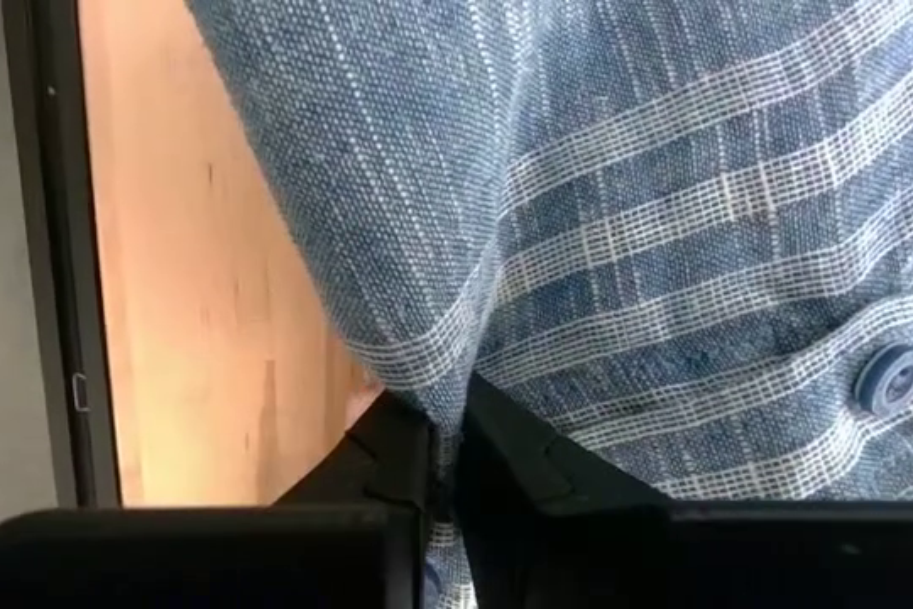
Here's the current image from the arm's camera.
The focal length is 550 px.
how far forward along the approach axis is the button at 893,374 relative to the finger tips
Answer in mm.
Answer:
The button at 893,374: 17 mm.
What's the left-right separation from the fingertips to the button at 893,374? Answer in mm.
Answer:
About 105 mm right, I think.
